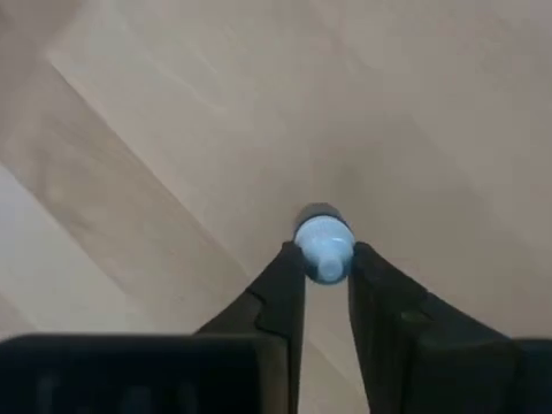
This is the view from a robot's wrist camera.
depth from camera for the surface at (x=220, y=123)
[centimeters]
15.4 cm
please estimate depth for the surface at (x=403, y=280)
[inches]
3.1 in
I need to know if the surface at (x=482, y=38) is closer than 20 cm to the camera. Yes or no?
Yes
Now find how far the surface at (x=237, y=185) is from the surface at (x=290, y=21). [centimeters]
6.9 cm
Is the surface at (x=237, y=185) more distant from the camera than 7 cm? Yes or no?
Yes
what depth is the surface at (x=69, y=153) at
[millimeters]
163 mm
